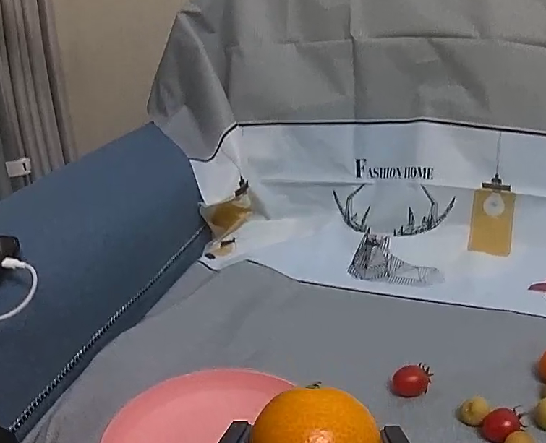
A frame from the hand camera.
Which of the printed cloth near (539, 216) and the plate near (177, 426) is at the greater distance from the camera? the printed cloth
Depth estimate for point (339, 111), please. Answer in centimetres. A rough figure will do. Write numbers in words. seventy-eight centimetres
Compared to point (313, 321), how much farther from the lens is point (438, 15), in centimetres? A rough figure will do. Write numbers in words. ten centimetres
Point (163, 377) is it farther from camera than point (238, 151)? no
